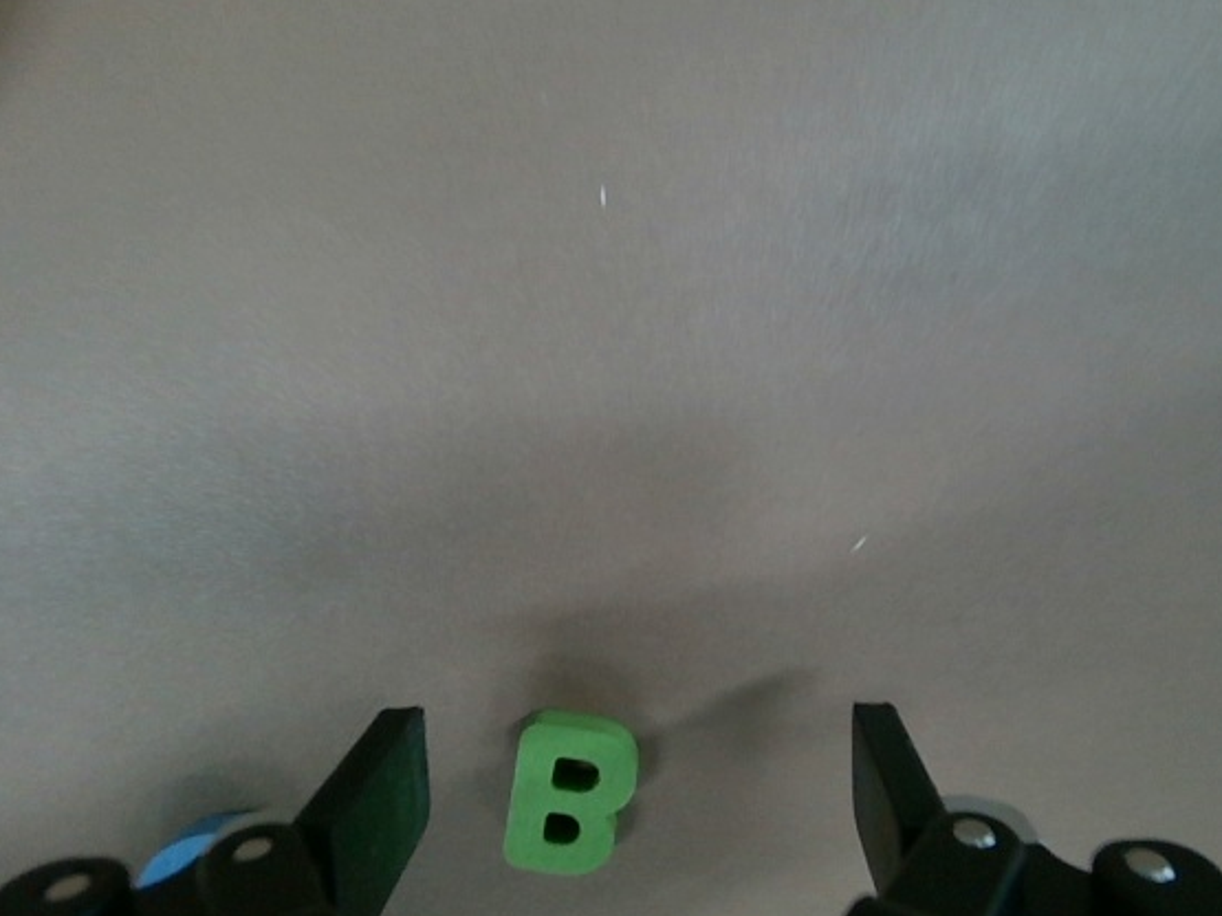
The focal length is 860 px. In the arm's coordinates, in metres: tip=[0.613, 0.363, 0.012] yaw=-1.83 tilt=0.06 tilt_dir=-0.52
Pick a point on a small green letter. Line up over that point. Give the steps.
Small green letter: pixel (580, 762)
Going straight down, the gripper lands at: (641, 702)
Gap right in the picture ≈ -0.012 m
Gap up in the picture ≈ -0.013 m
Picture right, in the arm's axes = (cos(yaw), sin(yaw)) = (cos(-1.83), sin(-1.83)) = (-0.256, -0.967)
Picture up, in the arm's axes = (-sin(yaw), cos(yaw)) = (0.967, -0.256)
Move = gap right * picture right + gap up * picture up = -0.012 * (-0.256, -0.967) + (-0.013) * (0.967, -0.256) = (-0.009, 0.015) m
New position = tip + move = (0.613, 0.363) + (-0.009, 0.015) = (0.604, 0.378) m
Distance to move = sqrt((-0.009)^2 + 0.015^2) = 0.017 m
Lined up to begin with (within 0.02 m)? 0.017 < 0.02, so yes
